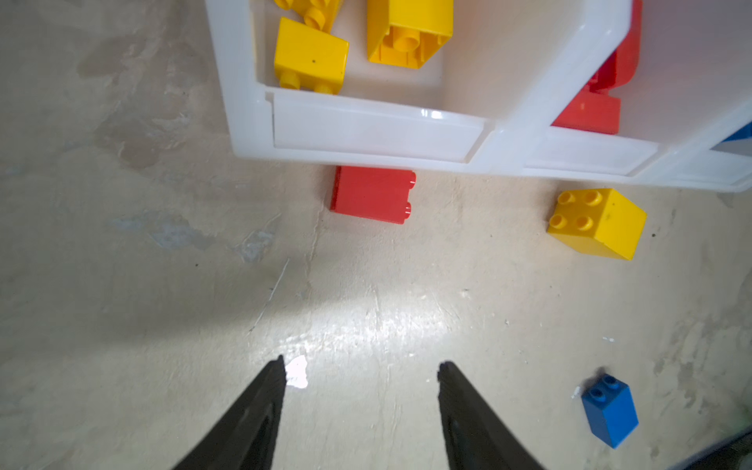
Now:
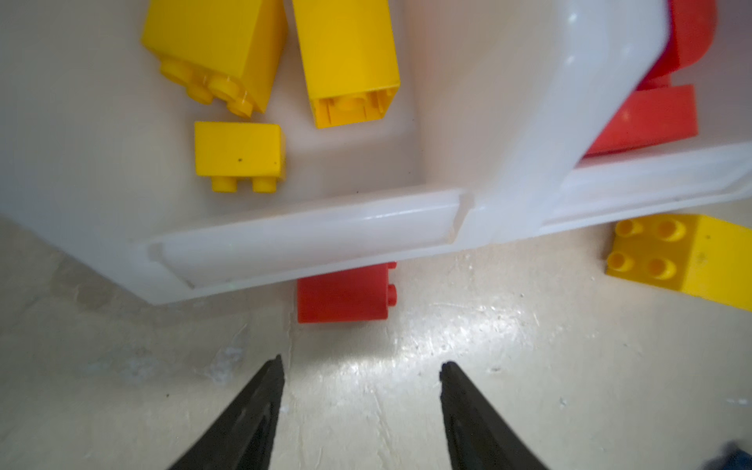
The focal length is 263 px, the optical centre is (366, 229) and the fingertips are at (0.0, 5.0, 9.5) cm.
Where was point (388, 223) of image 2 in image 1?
[434, 129]
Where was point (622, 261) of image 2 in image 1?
[560, 220]
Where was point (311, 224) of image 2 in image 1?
[386, 112]
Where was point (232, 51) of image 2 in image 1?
out of view
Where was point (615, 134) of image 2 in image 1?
[573, 117]
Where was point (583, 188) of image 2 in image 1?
[553, 145]
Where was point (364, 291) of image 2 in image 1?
[390, 197]
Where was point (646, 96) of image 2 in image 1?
[594, 97]
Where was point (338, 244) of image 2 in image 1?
[393, 138]
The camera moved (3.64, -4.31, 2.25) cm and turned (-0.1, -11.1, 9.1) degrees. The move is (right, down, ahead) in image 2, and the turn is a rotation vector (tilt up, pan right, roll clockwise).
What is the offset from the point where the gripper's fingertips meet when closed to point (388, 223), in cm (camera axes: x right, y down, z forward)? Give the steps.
Match in image 1: (434, 129)
Lens distortion: small, but non-square pixels can throw off triangulation
Depth ≈ 8.1 cm
Right of the camera = (x - centre x) × depth / focal length = (388 - 366) × 8.1 / 263 = 0.7 cm
Down from the camera = (y - centre y) × depth / focal length = (223 - 229) × 8.1 / 263 = -0.2 cm
Offset = (right, down, depth) - fingertips = (0.7, -0.2, 8.1) - (0.0, 5.0, 9.5) = (0.7, -5.2, -1.4) cm
Would closing now pinch that exact spot? no
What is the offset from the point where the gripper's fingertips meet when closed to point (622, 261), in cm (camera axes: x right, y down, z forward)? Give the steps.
Match in image 1: (560, 220)
Lens distortion: small
Without the rotation = (560, 220) rotated by (0.1, 11.1, -9.1) degrees = (648, 177)
Shift in y = 177 - 261 = -84 px
Pixels from centre = 177 - 229 = -52 px
Depth = (focal length × move down - pixels from centre × move ahead) / shift = (263 × (-4.31) - (-52) × 2.25) / (-84) = (-1133.53 - (-117)) / (-84) = -1016.53 / (-84) = 12.1 cm
Right of the camera = (x - centre x) × depth / focal length = (622 - 366) × 12.1 / 263 = 11.8 cm
Down from the camera = (y - centre y) × depth / focal length = (261 - 229) × 12.1 / 263 = 1.5 cm
Offset = (right, down, depth) - fingertips = (11.8, 1.5, 12.1) - (0.0, 5.0, 9.5) = (11.8, -3.5, 2.6) cm
Would closing now pinch that exact spot? no
